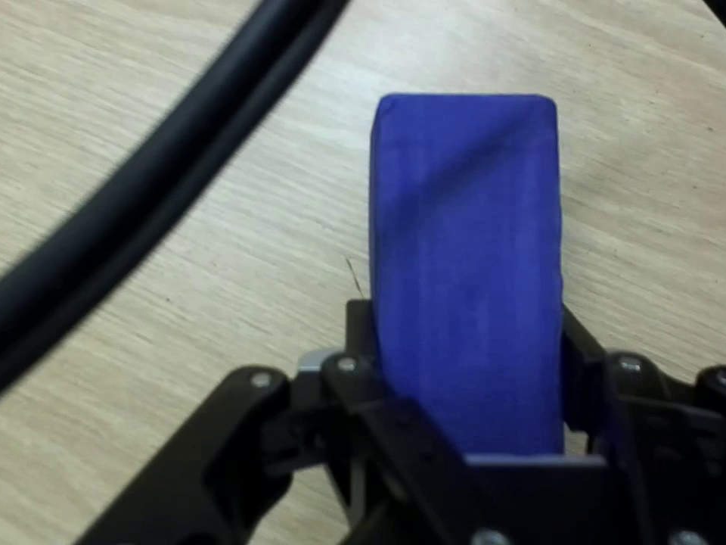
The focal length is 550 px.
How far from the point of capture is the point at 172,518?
0.266 ft

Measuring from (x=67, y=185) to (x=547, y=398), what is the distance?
20.6cm

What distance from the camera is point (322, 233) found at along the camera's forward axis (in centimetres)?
22.3

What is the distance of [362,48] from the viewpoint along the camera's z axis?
22.3 cm

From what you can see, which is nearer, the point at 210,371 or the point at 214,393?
the point at 214,393

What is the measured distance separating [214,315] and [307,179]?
0.07 meters

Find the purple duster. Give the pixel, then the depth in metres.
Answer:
[467, 266], 0.142 metres

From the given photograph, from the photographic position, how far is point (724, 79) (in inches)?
8.36

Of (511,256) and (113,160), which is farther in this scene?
(113,160)

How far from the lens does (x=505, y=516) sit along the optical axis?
76 mm

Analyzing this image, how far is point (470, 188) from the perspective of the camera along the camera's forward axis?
0.14 m

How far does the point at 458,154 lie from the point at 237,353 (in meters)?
0.13

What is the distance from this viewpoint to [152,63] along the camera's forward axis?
0.23 metres

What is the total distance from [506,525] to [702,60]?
211 millimetres

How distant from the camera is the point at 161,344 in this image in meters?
0.23

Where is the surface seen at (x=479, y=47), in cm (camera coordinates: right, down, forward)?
(4.5, -8.8, 22.0)

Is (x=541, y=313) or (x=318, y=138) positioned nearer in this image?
(x=541, y=313)

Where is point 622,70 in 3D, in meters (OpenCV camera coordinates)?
(0.099, -0.077, 0.215)
